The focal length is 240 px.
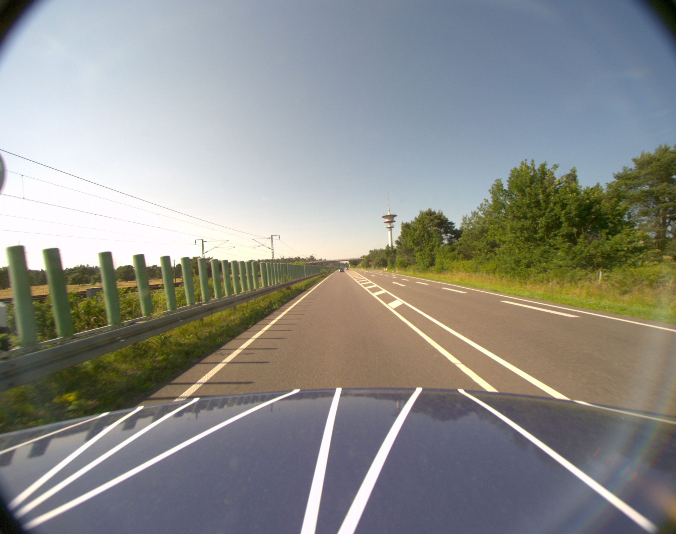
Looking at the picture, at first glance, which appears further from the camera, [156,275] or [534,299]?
[534,299]

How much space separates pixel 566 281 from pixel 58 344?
1749 centimetres

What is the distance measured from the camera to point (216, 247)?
4507cm

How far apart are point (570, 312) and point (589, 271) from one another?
6.02 meters

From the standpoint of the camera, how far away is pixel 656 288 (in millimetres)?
8437

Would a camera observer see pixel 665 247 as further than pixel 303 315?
Yes

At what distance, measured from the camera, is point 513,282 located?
1515 cm

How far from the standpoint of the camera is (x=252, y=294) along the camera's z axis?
10.1m

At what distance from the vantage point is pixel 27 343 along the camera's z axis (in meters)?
2.78

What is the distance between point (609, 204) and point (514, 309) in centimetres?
924

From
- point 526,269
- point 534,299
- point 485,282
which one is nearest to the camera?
point 534,299

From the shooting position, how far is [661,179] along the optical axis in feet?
110

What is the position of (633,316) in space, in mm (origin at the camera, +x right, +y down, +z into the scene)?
(8202, 1292, 6622)

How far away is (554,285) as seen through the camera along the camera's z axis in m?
12.5

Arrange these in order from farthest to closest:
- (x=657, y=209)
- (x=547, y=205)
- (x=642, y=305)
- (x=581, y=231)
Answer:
(x=657, y=209) > (x=547, y=205) > (x=581, y=231) > (x=642, y=305)

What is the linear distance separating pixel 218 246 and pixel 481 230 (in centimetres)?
4655

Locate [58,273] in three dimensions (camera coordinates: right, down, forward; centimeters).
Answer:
(-369, 6, 313)

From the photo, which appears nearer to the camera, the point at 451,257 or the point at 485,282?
the point at 485,282

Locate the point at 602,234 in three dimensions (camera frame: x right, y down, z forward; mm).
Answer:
(13268, -1791, 11958)

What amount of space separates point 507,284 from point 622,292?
7095 mm

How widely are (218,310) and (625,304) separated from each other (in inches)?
523

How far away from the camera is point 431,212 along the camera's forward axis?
59.5m

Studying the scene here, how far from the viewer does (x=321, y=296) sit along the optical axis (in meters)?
13.6
